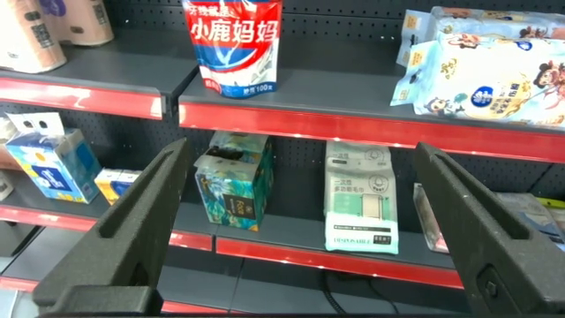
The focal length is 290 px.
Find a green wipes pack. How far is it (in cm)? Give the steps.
Location: (359, 207)
Edges: (325, 197), (395, 197)
Apparent span = 395 − 325 = 70 px
Real span ≈ 16.9 cm
Depth = focal length × real span ÷ apparent span = 290 × 16.9 ÷ 70 = 70.0 cm
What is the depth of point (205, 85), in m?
0.481
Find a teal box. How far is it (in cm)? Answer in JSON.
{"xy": [56, 158], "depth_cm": 65.5}
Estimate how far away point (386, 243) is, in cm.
66.9
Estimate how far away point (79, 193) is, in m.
0.717
